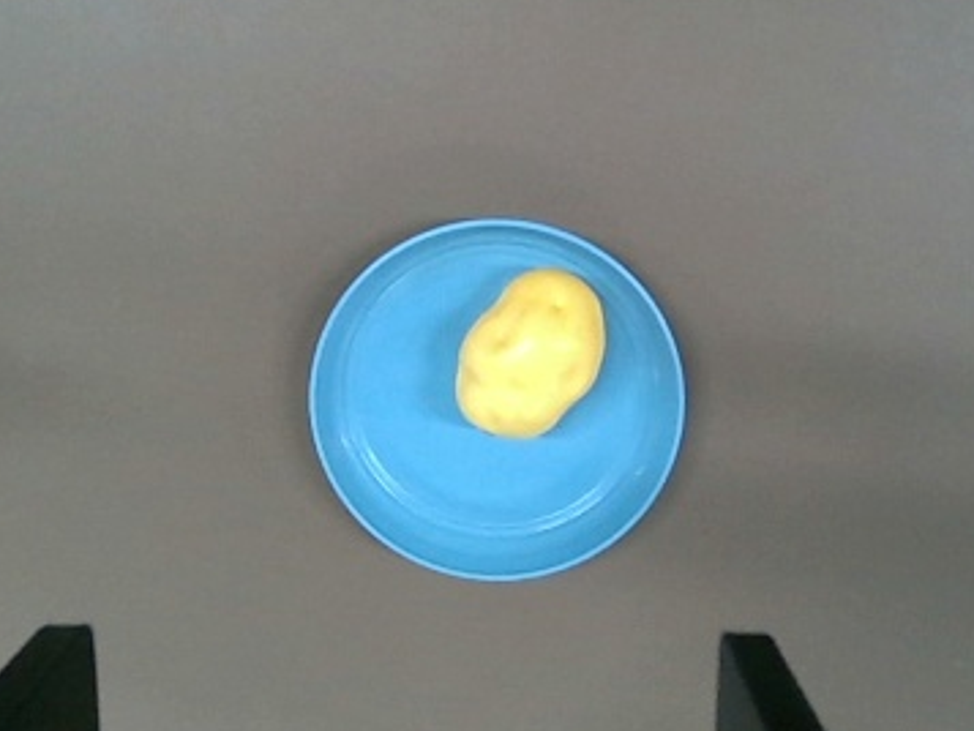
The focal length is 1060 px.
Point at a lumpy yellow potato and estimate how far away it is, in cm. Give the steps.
Pixel: (530, 353)
Edges: (473, 424), (591, 288)
Size in the image = sqrt((591 - 473)**2 + (424 - 288)**2) = 180 px
Physical size ~ 9.3 cm
Distance = focal length * physical size / size in the image = 1060 * 9.3 / 180 = 54.8 cm
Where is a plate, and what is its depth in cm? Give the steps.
Pixel: (470, 503)
Edges: (312, 399), (683, 399)
Size in the image = 683 - 312 = 371 px
Physical size ~ 19.7 cm
Distance = focal length * physical size / size in the image = 1060 * 19.7 / 371 = 56.3 cm
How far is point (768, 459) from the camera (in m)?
0.582
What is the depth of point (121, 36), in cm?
55.6
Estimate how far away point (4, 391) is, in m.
0.590
